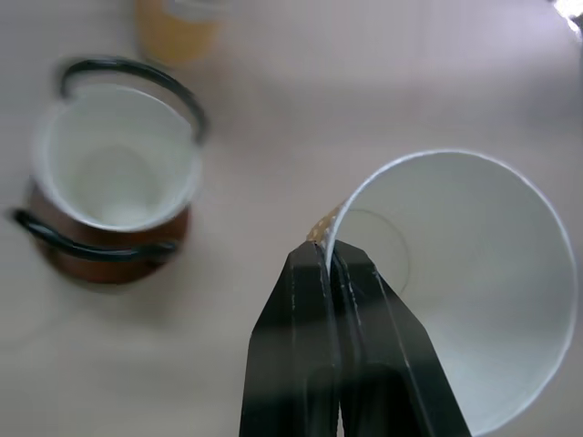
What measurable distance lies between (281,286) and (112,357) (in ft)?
0.728

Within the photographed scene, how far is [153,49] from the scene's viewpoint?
0.894 feet

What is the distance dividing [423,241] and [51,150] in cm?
18.6

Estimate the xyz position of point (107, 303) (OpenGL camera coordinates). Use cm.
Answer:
(-12.5, -5.9, -24.7)

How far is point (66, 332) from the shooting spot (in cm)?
23.3

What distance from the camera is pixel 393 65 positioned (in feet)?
1.447

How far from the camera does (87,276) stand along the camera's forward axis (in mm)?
239

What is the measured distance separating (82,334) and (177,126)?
152 millimetres

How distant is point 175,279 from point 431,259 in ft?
0.633

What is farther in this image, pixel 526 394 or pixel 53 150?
pixel 53 150

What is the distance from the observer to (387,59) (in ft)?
1.439

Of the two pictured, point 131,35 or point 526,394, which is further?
point 131,35

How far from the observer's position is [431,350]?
0.205ft

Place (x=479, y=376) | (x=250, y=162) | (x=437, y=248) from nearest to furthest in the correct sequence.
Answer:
(x=479, y=376) → (x=437, y=248) → (x=250, y=162)

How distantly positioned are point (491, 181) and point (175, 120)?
0.626ft

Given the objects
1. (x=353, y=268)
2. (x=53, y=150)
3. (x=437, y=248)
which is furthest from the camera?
(x=53, y=150)

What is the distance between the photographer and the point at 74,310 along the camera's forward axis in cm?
23.7

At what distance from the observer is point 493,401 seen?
9.0 cm

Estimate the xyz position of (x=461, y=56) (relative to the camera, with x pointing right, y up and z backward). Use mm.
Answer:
(253, 235, -517)

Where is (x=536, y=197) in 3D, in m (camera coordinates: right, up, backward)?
(0.064, 0.005, -0.091)

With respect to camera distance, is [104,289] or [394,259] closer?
[394,259]

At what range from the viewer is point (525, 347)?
96 millimetres

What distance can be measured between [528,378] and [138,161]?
24.0 centimetres
